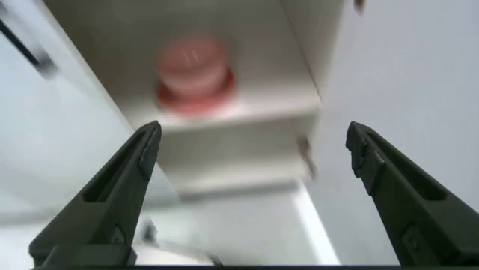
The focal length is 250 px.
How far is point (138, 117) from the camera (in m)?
0.484
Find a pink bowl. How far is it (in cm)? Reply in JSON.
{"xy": [190, 63], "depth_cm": 51.3}
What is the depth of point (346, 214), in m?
0.450
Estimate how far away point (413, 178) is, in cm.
8.5
